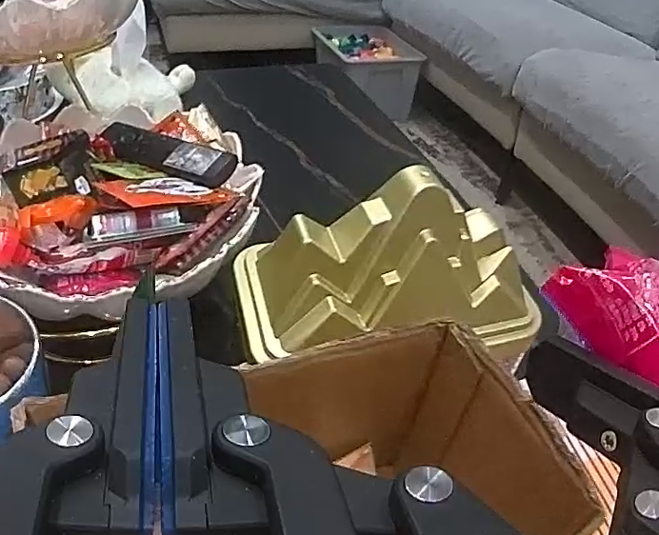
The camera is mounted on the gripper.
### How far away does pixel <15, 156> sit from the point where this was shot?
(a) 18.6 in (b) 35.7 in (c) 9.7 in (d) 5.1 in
a

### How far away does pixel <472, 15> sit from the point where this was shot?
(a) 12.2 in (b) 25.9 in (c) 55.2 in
c

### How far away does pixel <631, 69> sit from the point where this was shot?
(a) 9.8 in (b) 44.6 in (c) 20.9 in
b

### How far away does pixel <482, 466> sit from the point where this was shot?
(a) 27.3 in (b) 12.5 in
b

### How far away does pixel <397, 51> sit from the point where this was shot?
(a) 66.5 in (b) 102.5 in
a

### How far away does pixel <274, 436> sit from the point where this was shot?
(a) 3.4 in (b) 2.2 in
a

